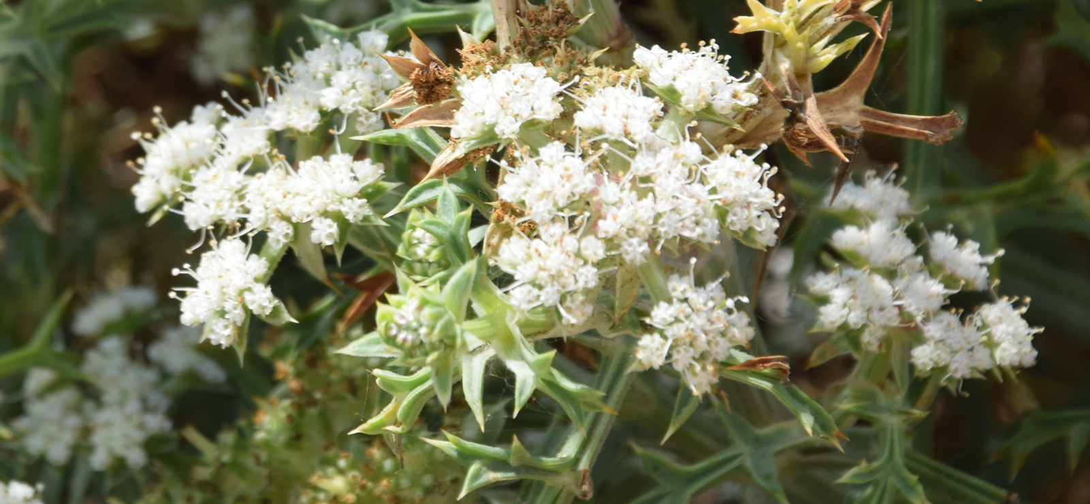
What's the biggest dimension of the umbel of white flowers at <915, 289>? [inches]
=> 1.2 inches.
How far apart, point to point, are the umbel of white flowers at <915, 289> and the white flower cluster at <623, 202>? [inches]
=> 1.8 inches.
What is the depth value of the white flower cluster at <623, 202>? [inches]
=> 5.5 inches.
